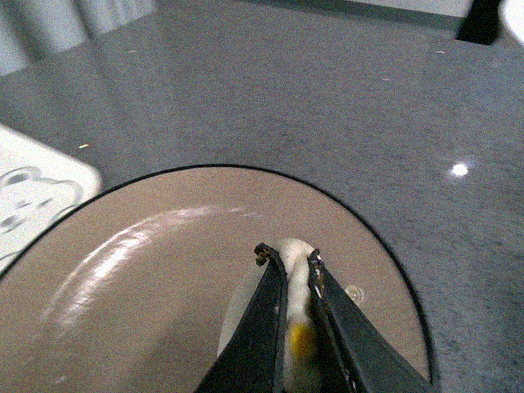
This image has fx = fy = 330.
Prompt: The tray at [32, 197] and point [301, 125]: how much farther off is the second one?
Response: 65 mm

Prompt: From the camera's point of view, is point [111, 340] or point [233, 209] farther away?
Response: point [233, 209]

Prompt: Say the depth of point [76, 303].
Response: 188 mm

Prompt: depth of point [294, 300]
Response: 80 mm

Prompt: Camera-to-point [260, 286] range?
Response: 83 mm

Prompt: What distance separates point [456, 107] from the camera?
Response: 375 mm

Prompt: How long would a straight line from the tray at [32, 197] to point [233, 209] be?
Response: 193 mm

